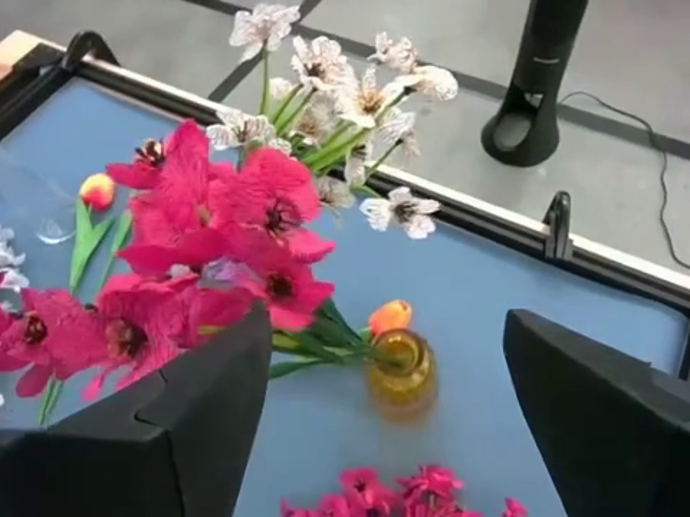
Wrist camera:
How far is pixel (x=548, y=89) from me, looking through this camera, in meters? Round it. I'd say 1.37 meters.
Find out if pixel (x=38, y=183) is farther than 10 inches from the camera yes
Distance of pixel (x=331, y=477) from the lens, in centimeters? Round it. Roughly 39 centimeters from the viewpoint.
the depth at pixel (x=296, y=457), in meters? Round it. 0.40 meters, roughly.
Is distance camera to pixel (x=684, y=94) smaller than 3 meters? yes
